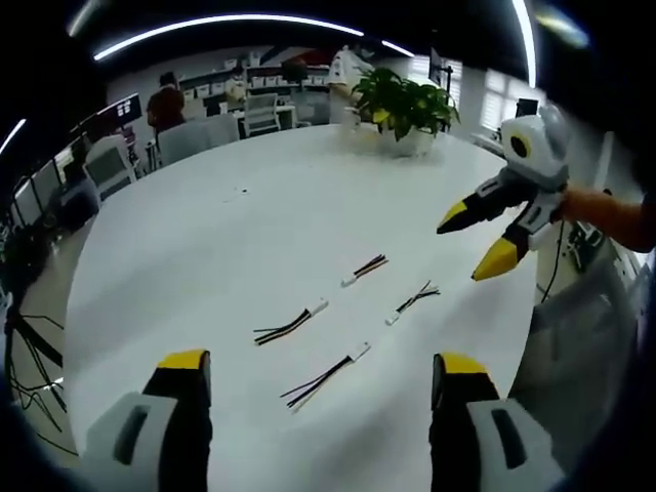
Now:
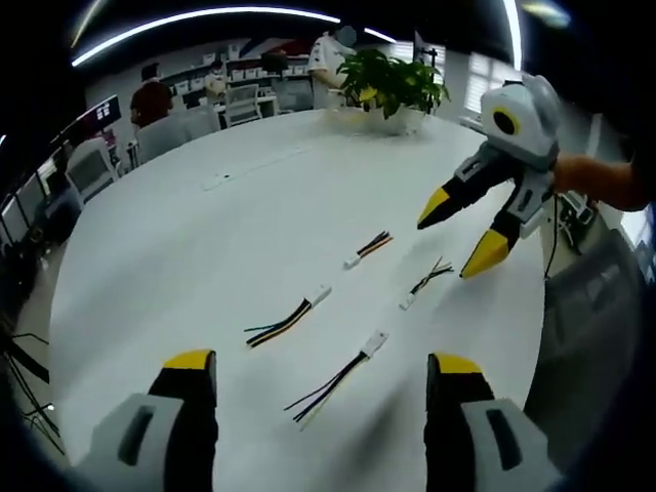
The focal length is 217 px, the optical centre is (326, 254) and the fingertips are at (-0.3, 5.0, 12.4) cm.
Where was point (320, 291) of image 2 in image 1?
[319, 303]
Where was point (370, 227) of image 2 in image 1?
[369, 249]
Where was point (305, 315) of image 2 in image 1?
[305, 322]
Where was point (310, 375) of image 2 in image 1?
[304, 371]
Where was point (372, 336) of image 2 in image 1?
[358, 344]
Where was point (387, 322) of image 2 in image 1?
[373, 334]
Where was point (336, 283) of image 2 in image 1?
[333, 298]
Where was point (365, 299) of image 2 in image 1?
[356, 314]
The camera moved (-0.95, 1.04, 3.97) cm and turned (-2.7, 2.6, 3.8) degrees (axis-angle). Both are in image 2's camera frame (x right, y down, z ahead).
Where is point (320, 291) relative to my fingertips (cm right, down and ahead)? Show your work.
Match in image 1: (319, 303)
Lens distortion: small
Without the rotation = (319, 303) rotated by (2.7, -2.6, -3.8) degrees = (312, 293)
Disparity in x = 312 − 320 = -8 px, too small to triangulate
Estimated depth ≈ 19.9 cm
Right of the camera = (x − centre x) × depth / focal length = (320 − 326) × 19.9 / 217 = -0.6 cm
Down from the camera = (y − centre y) × depth / focal length = (291 − 254) × 19.9 / 217 = 3.4 cm
Offset = (right, down, depth) − fingertips = (-0.6, 3.4, 19.9) − (-0.3, 5.0, 12.4) = (-0.3, -1.6, 7.5) cm
Between the fingers? no
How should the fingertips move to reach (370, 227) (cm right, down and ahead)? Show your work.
Match in image 1: (369, 249)
Lens distortion: small
Without the rotation = (369, 249) rotated by (2.7, -2.6, -3.8) degrees = (358, 236)
Disparity in x = 358 − 370 = -12 px
Pixels from centre = 358 − 326 = 32 px
Depth = (focal length × move right − pixels from centre × move ahead) / disparity = (217 × (-0.95) − 32 × 3.97) / (-12) = (-206.15 − 127.04) / (-12) = -333.19 / (-12) = 27.8 cm
Right of the camera ≈ 5.8 cm
Down from the camera ≈ -3.6 cm
Offset = (right, down, depth) − fingertips = (5.8, -3.6, 27.8) − (-0.3, 5.0, 12.4) = (6.1, -8.6, 15.4) cm
Between the fingers? no
